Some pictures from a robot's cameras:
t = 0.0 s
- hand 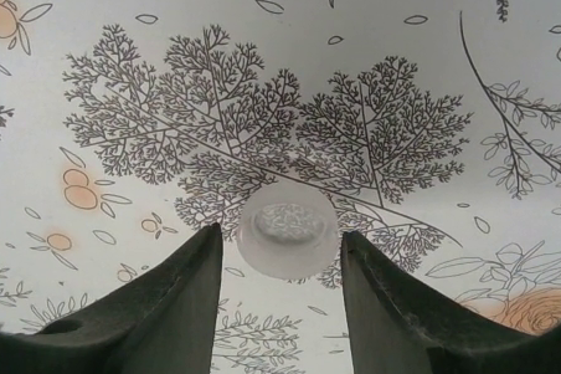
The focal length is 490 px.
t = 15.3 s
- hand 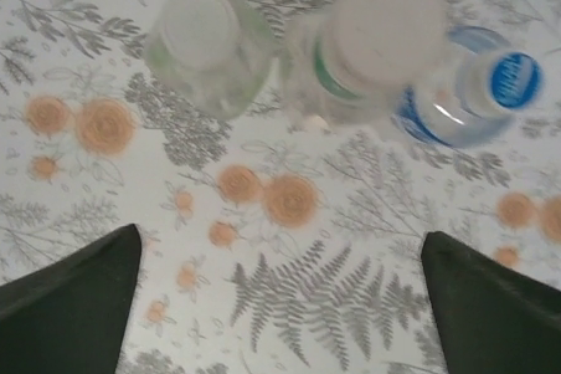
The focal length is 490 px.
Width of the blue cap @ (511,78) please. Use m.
That'd be about 0.021 meters.
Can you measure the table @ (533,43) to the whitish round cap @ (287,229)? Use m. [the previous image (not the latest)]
The distance is about 0.090 meters.
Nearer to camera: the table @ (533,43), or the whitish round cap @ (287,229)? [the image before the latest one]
The table sits closer.
